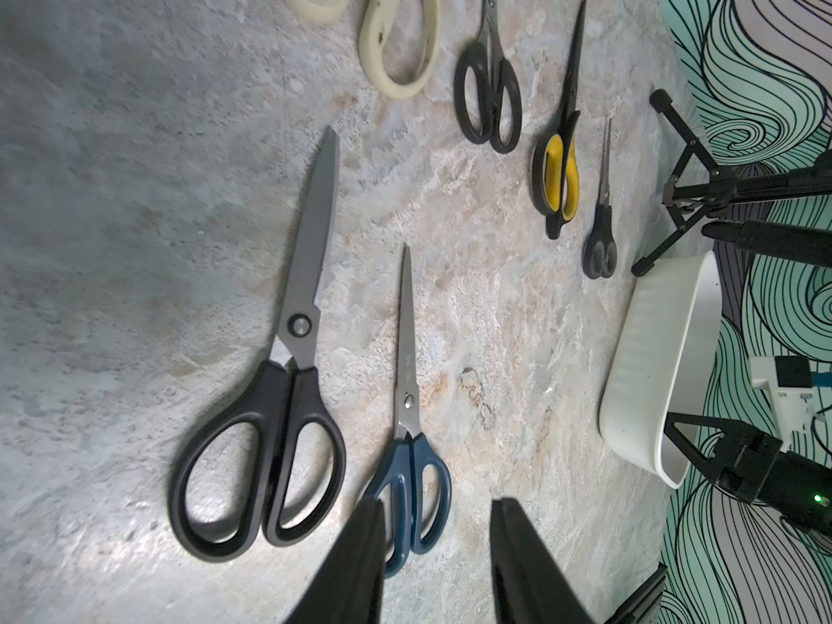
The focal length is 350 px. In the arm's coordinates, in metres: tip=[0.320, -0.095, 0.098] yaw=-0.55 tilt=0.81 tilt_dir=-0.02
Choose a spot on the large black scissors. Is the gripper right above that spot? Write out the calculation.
Large black scissors: at (280, 404)
Spot straight below the gripper: (314, 425)
Gap right in the picture ≈ -0.015 m
Gap up in the picture ≈ 0.012 m
Picture right, in the arm's axes = (cos(yaw), sin(yaw)) = (cos(-0.55), sin(-0.55)) = (0.853, -0.523)
Picture up, in the arm's axes = (-sin(yaw), cos(yaw)) = (0.523, 0.853)
Move = gap right · picture right + gap up · picture up = -0.015 · (0.853, -0.523) + 0.012 · (0.523, 0.853) = (-0.007, 0.018) m
Goal = tip + move = (0.320, -0.095) + (-0.007, 0.018) = (0.313, -0.077) m
Length of the move = √((-0.007)² + 0.018²) = 0.019 m
Lined up (within 0.02 m)? 0.019 < 0.02, so yes
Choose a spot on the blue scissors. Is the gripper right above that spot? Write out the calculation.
Blue scissors: at (408, 456)
Spot straight below the gripper: (314, 425)
Gap right in the picture ≈ 0.054 m
Gap up in the picture ≈ -0.033 m
Picture right, in the arm's axes = (cos(yaw), sin(yaw)) = (cos(-0.55), sin(-0.55)) = (0.853, -0.523)
Picture up, in the arm's axes = (-sin(yaw), cos(yaw)) = (0.523, 0.853)
Move = gap right · picture right + gap up · picture up = 0.054 · (0.853, -0.523) + (-0.033) · (0.523, 0.853) = (0.029, -0.056) m
Goal = tip + move = (0.320, -0.095) + (0.029, -0.056) = (0.349, -0.151) m
Length of the move = √(0.029² + (-0.056)²) = 0.063 m
Lined up (within 0.02 m)? 0.063 ≥ 0.02, so no
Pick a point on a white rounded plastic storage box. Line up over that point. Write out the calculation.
White rounded plastic storage box: at (664, 356)
Spot straight below the gripper: (314, 425)
Gap right in the picture ≈ 0.358 m
Gap up in the picture ≈ -0.015 m (measured in the arm's xy plane; from this camera angle, the point appears above the landing spot)
Picture right, in the arm's axes = (cos(yaw), sin(yaw)) = (cos(-0.55), sin(-0.55)) = (0.853, -0.523)
Picture up, in the arm's axes = (-sin(yaw), cos(yaw)) = (0.523, 0.853)
Move = gap right · picture right + gap up · picture up = 0.358 · (0.853, -0.523) + (-0.015) · (0.523, 0.853) = (0.298, -0.200) m
Goal = tip + move = (0.320, -0.095) + (0.298, -0.200) = (0.618, -0.295) m
Length of the move = √(0.298² + (-0.200)²) = 0.359 m
Lined up before moving (within 0.02 m)? 0.359 ≥ 0.02, so no
